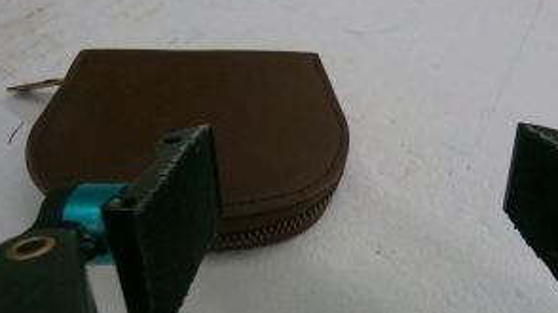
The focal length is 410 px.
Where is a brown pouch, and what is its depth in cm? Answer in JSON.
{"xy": [133, 95], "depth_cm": 14.8}
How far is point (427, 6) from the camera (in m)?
0.279
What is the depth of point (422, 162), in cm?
18.5
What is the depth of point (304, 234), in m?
0.154
